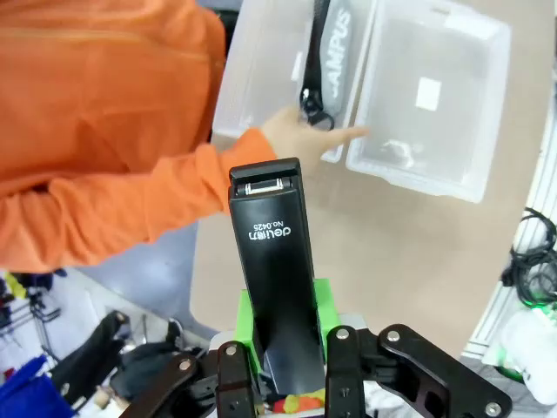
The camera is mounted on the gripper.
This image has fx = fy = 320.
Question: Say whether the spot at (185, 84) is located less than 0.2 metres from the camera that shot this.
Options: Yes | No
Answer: No

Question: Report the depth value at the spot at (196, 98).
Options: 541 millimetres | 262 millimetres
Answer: 541 millimetres

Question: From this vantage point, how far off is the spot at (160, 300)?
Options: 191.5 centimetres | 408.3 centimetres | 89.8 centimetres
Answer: 191.5 centimetres

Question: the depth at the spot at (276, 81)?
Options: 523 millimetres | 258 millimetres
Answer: 523 millimetres

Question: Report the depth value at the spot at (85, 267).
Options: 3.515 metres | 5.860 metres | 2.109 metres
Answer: 2.109 metres

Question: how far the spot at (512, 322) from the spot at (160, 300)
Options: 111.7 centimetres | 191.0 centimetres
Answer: 191.0 centimetres

